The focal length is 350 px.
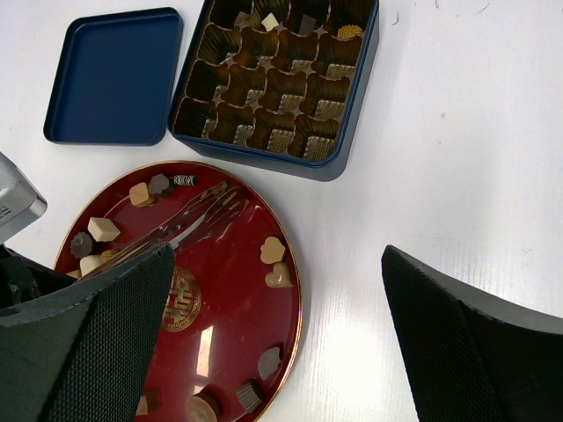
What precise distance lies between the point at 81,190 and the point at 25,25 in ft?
0.998

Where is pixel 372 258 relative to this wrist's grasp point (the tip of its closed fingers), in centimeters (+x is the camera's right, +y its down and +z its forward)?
(9.0, 2.8, 18.5)

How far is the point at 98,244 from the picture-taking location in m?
0.411

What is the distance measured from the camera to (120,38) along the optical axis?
0.473 meters

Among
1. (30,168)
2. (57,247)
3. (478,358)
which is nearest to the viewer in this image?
(478,358)

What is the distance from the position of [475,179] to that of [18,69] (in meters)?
0.640

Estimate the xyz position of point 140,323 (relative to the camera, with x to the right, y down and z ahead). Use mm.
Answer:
(-48, 38, 115)

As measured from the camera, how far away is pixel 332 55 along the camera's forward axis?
1.191 feet

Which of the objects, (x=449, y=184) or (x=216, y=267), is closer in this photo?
(x=449, y=184)

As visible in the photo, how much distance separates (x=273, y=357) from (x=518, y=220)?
0.258 meters

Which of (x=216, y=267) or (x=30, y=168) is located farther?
(x=30, y=168)

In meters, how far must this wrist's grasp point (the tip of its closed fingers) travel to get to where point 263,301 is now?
0.215

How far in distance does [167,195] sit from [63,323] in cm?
33.9

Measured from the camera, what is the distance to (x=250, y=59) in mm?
387

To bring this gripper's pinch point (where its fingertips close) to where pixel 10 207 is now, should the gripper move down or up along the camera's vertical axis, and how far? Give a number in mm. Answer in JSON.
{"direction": "up", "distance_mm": 19}

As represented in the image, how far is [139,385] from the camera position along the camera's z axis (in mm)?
115

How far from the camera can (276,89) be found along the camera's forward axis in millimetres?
373

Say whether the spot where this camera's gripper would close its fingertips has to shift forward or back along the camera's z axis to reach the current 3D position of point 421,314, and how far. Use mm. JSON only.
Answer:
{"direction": "back", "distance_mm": 41}

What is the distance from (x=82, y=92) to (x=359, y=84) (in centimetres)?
38.5

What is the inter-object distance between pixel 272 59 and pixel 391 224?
21.2 cm

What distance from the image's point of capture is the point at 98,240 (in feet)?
1.286

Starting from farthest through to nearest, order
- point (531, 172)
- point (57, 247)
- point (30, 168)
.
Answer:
point (30, 168)
point (57, 247)
point (531, 172)

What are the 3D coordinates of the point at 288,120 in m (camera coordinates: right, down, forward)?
(0.006, -0.094, 0.362)

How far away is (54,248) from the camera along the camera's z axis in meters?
0.439

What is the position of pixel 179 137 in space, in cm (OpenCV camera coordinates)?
(-10.7, -7.5, 35.3)

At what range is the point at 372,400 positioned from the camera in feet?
1.025

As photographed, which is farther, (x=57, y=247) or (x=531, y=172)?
(x=57, y=247)
